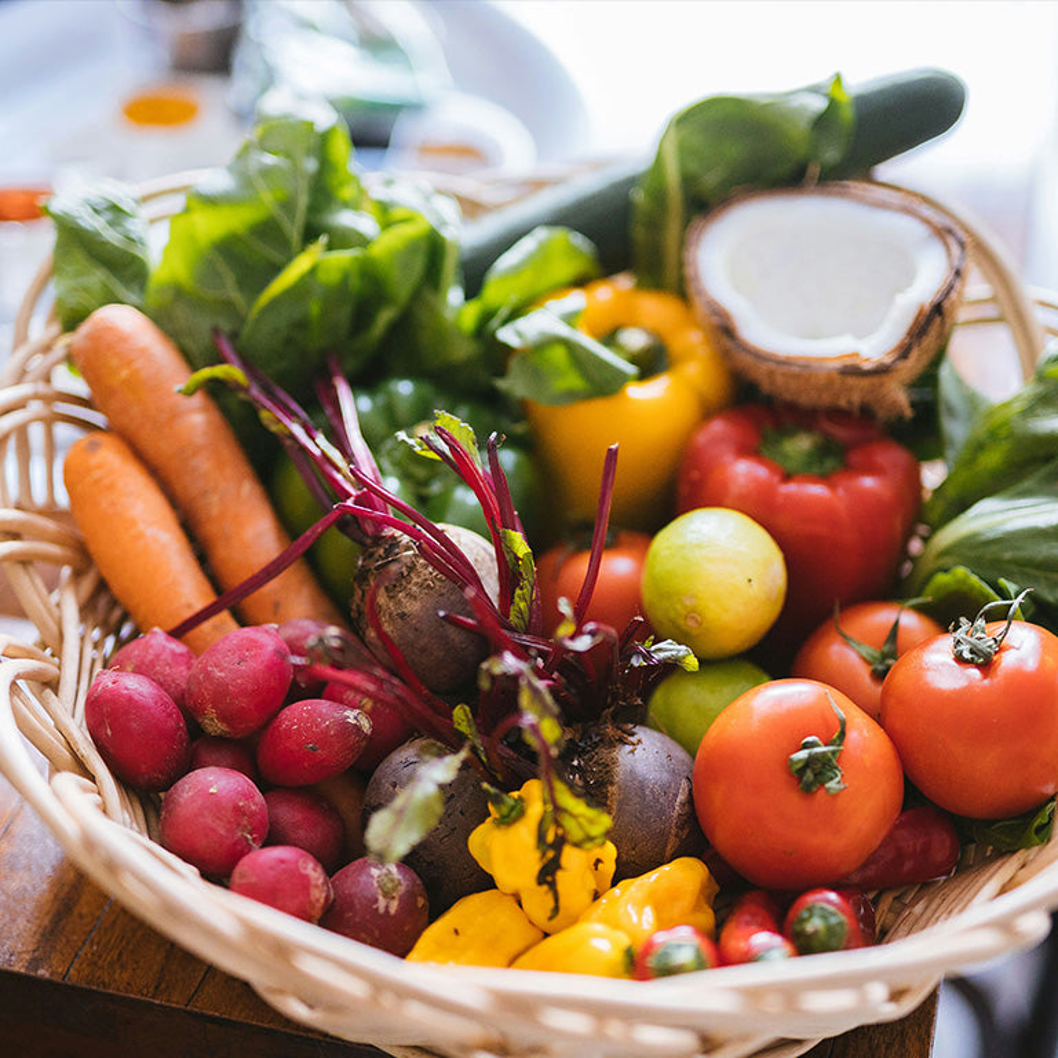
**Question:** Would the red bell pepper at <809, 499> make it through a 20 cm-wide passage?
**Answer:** yes

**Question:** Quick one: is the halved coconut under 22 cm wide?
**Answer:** yes

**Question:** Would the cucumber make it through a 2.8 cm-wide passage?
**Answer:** no

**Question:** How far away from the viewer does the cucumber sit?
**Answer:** ~65.8 cm

